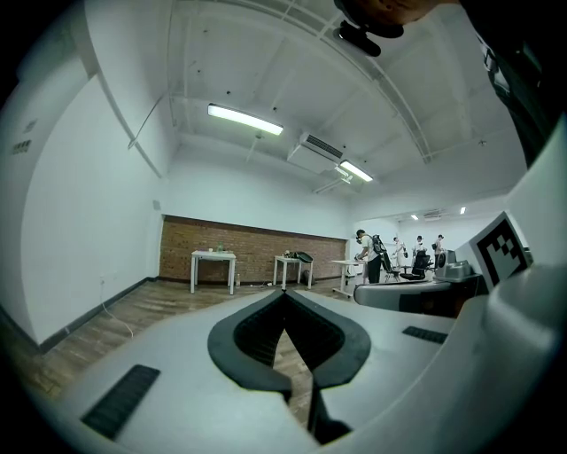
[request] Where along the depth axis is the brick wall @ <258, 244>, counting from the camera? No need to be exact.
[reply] From where the picture was taken, the brick wall @ <258, 244> is about 3.4 m away.
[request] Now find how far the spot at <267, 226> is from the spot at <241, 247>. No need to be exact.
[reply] Straight-line distance, the spot at <241, 247> to the spot at <267, 226>: 0.8 m.
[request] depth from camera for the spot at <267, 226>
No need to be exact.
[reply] The spot at <267, 226> sits 3.4 m from the camera.
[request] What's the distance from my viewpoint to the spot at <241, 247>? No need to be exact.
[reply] Relative to the camera, the spot at <241, 247> sits at a depth of 3.2 m.
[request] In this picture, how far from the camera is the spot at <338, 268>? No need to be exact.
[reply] In this image, the depth of the spot at <338, 268> is roughly 4.6 m.
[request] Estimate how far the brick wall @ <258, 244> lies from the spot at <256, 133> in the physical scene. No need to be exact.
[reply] The real-world distance between the spot at <256, 133> and the brick wall @ <258, 244> is approximately 2.5 m.
